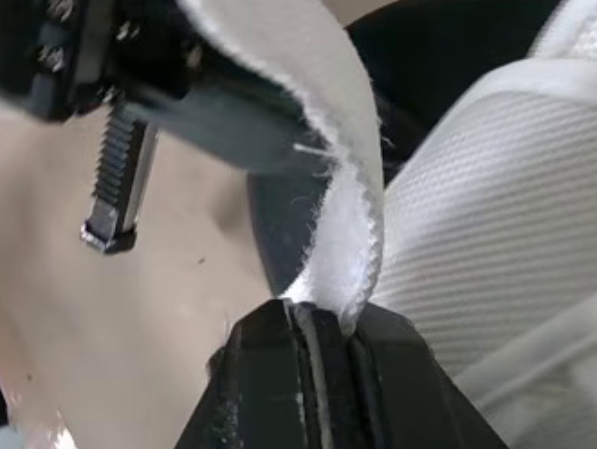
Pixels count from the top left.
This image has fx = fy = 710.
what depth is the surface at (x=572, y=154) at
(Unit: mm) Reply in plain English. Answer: The surface at (x=572, y=154) sits about 104 mm away.
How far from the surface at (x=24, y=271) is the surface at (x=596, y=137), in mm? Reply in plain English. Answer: ~244 mm
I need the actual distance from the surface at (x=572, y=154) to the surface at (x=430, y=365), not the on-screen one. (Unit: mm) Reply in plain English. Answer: roughly 47 mm
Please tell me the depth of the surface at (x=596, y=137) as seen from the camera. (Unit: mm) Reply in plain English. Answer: About 104 mm from the camera.
